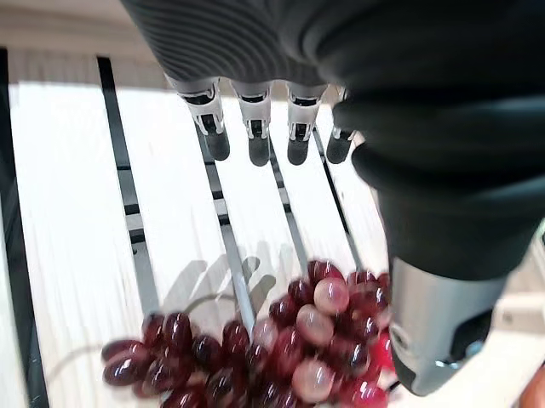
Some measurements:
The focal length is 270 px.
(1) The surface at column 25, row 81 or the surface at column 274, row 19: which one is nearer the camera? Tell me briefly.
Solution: The surface at column 274, row 19 is nearer.
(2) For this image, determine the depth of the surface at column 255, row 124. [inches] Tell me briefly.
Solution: That's 5.8 inches.
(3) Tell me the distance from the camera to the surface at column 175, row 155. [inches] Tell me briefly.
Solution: Maybe 9.6 inches.
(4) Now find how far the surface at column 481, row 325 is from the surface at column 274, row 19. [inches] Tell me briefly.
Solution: Straight line: 3.3 inches.
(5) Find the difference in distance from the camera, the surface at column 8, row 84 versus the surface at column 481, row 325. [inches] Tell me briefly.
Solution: Just about 5.2 inches.
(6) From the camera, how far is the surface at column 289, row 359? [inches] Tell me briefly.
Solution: It's 6.6 inches away.
